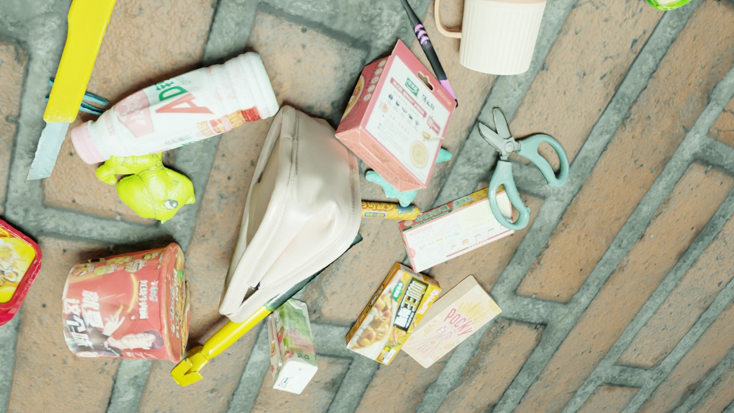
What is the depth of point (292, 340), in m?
0.672
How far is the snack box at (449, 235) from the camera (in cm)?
73.1
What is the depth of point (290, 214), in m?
0.524
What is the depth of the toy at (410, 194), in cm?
66.2
